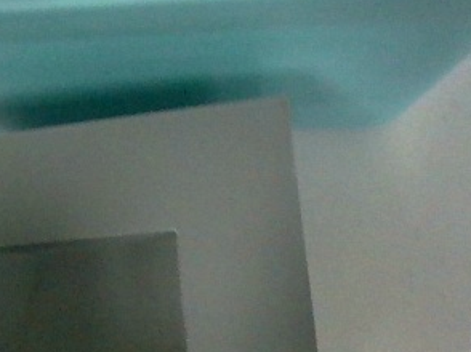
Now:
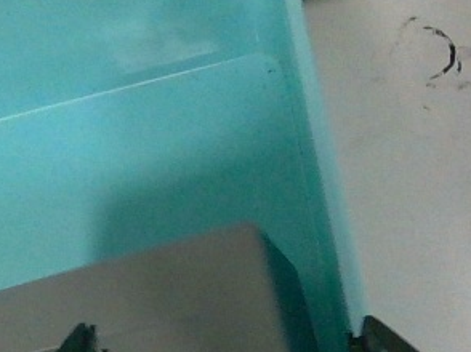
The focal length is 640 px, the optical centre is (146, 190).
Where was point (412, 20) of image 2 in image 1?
out of view
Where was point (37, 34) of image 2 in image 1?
out of view
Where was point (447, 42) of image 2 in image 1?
out of view
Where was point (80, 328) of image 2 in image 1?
on the gripper
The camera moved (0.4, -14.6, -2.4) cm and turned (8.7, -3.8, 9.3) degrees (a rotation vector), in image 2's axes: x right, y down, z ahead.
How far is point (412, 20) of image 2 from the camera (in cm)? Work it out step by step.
In image 1: out of view, so can't triangulate
Estimated depth ≈ 25.8 cm
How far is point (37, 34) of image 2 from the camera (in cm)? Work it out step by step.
In image 1: out of view, so can't triangulate
Estimated depth ≈ 24.3 cm
